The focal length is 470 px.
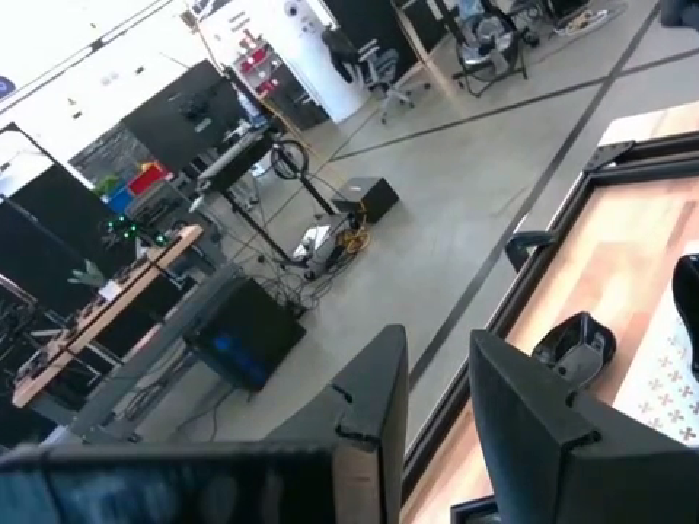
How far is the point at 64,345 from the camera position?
265.8 centimetres

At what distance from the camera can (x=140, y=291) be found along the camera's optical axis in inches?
107.78

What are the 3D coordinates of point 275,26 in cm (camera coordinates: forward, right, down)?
(537.0, -80.6, -262.6)

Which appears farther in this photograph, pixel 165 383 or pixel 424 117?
pixel 424 117

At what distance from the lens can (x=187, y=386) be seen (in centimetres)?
344.7

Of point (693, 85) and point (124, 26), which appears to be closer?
point (693, 85)

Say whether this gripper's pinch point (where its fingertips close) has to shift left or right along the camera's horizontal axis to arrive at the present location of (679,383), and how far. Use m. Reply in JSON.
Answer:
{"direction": "right", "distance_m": 0.163}

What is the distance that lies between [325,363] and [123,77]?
394.8cm

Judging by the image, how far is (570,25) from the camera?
378.9 centimetres

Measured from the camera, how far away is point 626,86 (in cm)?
257.2

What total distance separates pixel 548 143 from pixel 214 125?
2071 mm

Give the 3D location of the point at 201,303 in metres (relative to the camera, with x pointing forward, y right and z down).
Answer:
(2.851, -0.853, 0.243)

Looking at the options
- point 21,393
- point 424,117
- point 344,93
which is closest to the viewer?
point 21,393

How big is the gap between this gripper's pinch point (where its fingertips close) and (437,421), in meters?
0.459

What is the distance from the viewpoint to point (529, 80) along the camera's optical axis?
357.1 centimetres

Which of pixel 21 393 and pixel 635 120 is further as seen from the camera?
pixel 21 393

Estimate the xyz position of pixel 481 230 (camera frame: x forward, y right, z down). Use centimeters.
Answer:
(247.6, 71.0, -16.8)

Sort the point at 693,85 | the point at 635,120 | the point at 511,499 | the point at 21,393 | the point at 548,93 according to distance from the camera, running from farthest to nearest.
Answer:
the point at 548,93 → the point at 21,393 → the point at 693,85 → the point at 635,120 → the point at 511,499

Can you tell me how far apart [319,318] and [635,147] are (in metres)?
2.430

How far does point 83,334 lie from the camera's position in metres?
2.634

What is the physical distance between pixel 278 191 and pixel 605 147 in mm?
4002

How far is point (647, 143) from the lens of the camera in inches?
25.29

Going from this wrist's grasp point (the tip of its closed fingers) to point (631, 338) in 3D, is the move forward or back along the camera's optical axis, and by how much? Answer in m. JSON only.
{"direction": "forward", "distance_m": 0.349}

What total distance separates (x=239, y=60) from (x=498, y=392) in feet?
19.519

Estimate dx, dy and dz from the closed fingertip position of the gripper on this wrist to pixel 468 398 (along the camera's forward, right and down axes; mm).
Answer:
(433, 119, 140)

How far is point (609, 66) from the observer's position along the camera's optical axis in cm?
290.3

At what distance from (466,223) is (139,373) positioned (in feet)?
6.813
